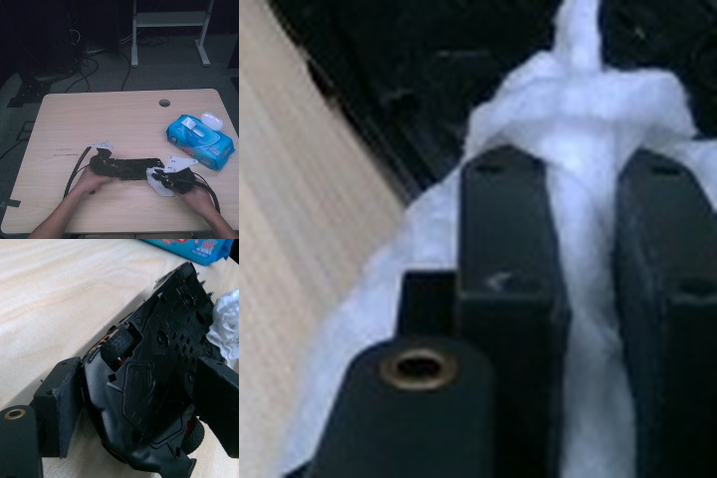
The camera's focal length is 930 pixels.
point (x=548, y=390) depth from viewpoint: 0.08 meters.
more distant of point (x=655, y=96) / point (x=266, y=262): Point (x=266, y=262).
line length the bunched white wipe near (x=578, y=125) to point (x=531, y=445): 0.04 meters.
the bunched white wipe near (x=578, y=125) camera depth: 0.10 meters.
